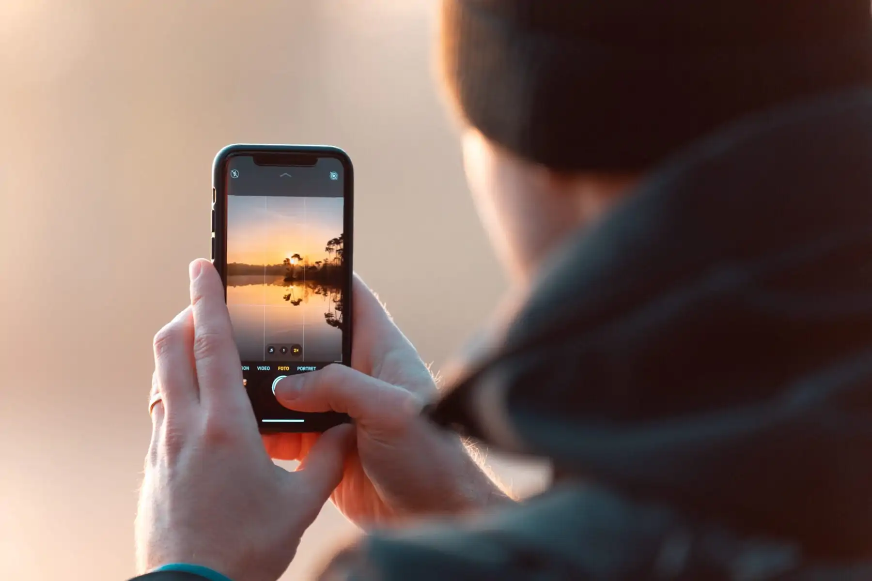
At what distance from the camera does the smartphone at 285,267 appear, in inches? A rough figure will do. 25 in
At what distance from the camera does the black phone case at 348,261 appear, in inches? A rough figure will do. 26 in
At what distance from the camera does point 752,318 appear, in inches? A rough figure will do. 15 in
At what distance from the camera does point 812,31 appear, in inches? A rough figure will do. 16 in
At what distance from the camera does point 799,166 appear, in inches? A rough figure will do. 15 in
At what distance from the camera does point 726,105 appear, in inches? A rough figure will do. 16 in
